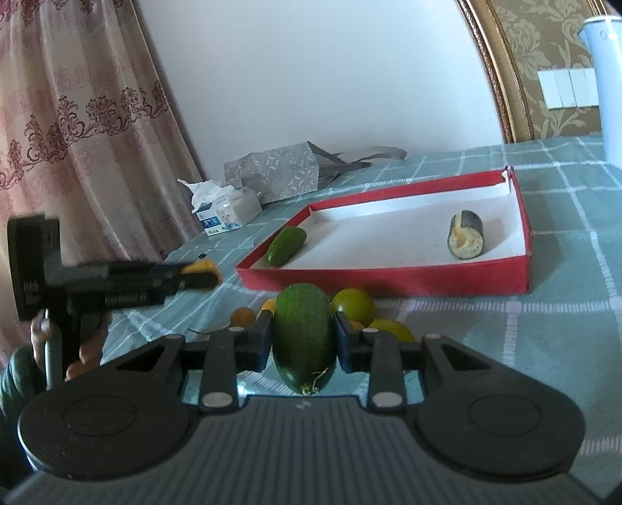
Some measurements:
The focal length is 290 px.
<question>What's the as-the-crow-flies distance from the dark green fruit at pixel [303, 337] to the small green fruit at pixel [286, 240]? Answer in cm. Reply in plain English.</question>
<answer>The 3D distance between the dark green fruit at pixel [303, 337] and the small green fruit at pixel [286, 240] comes to 28.3 cm.</answer>
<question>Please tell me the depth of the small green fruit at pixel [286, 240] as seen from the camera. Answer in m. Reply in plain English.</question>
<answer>The small green fruit at pixel [286, 240] lies at roughly 0.390 m from the camera.</answer>
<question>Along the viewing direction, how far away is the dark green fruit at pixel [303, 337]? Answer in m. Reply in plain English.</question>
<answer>The dark green fruit at pixel [303, 337] sits 0.111 m from the camera.</answer>
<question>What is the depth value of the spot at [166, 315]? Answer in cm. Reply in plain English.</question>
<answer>The spot at [166, 315] sits 39.7 cm from the camera.</answer>
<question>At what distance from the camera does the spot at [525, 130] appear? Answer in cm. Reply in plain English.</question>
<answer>From the lens, the spot at [525, 130] is about 48.0 cm away.</answer>
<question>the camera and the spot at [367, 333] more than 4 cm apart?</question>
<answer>yes</answer>
